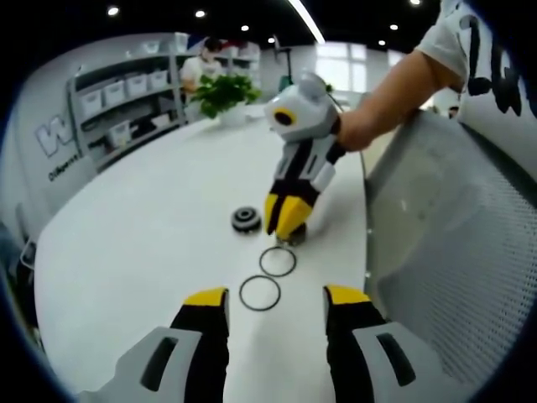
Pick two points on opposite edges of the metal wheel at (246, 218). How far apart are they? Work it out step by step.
Physical size ≈ 3.7 cm
Endpoints: (246, 206), (246, 232)
Apparent size = 232 - 206 = 26 px
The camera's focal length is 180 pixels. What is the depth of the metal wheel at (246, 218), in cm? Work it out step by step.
Depth = focal length × physical size / apparent size = 180 × 3.7 / 26 = 25.6 cm
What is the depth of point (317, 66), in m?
3.31
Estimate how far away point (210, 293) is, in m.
0.09
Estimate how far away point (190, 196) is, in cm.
33.3
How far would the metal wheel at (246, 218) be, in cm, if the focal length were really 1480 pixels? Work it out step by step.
Depth = focal length × physical size / apparent size = 1480 × 3.7 / 26 = 210.6 cm
